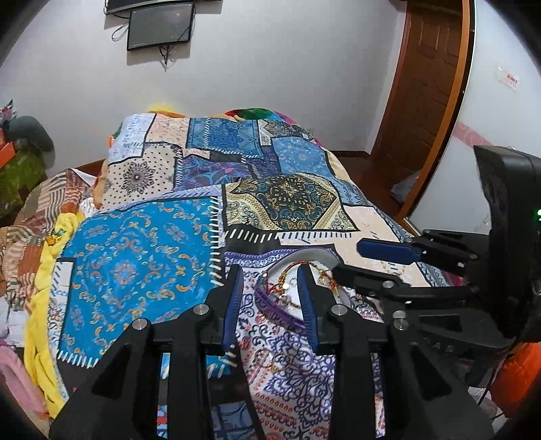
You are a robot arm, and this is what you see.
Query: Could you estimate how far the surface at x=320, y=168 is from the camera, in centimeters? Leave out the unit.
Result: 69.0
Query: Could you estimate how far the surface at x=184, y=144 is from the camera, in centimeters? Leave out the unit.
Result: 57.5
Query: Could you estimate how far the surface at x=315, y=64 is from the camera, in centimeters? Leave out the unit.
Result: 126.5
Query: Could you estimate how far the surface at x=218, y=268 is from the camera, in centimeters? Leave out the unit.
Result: 22.3
